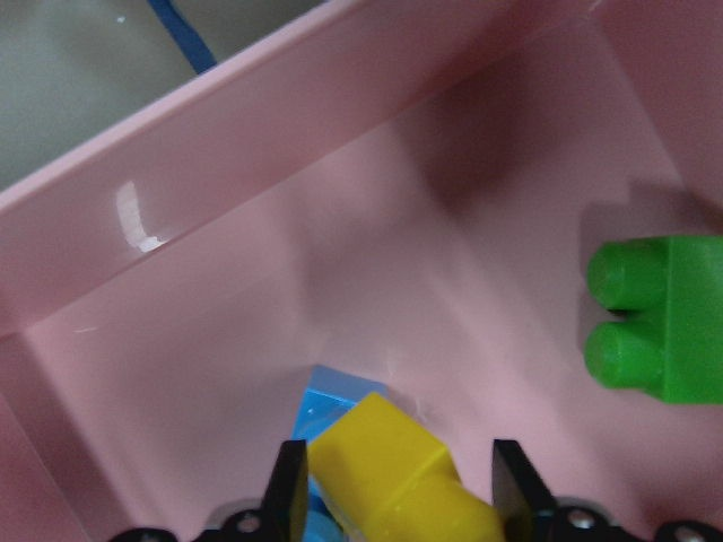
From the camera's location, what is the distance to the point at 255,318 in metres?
0.229

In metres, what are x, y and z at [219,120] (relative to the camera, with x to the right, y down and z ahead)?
(-0.038, -0.040, 0.137)

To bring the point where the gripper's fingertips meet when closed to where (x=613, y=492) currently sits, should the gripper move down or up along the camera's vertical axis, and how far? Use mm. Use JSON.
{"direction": "down", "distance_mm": 41}

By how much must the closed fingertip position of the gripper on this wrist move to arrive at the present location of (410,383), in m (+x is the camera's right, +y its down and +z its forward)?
(0.008, -0.009, 0.070)

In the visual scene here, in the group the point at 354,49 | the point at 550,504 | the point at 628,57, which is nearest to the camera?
the point at 550,504

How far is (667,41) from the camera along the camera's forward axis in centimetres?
19.9

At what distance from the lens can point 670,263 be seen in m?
0.198

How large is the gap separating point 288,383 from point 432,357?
6.4 cm

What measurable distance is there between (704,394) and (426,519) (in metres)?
0.130

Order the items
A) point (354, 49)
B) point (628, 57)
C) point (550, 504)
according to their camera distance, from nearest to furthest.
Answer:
point (550, 504), point (354, 49), point (628, 57)

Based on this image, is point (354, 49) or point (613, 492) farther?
point (613, 492)

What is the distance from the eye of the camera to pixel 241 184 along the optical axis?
200 millimetres

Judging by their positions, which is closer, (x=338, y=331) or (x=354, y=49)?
(x=354, y=49)

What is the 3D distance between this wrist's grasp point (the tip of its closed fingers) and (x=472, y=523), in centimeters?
3.3

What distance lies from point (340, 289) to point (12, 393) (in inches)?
5.94

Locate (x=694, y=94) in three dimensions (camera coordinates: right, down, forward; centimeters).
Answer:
(12.7, -6.9, 20.1)

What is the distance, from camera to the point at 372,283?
0.748 ft

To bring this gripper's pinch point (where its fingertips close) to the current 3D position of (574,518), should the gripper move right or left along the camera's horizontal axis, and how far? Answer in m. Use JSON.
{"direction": "right", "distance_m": 0.031}

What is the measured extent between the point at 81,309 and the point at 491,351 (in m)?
0.180

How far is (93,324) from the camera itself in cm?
22.8

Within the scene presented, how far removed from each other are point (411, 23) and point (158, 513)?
22.2 cm

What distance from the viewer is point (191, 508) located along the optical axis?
0.761 feet

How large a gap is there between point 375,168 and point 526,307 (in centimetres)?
9.0

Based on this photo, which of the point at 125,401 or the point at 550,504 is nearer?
the point at 550,504

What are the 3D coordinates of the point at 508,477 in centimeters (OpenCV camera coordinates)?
(3.7, 5.3, 13.6)

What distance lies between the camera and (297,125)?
172 mm

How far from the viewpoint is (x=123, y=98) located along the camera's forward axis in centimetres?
22.5
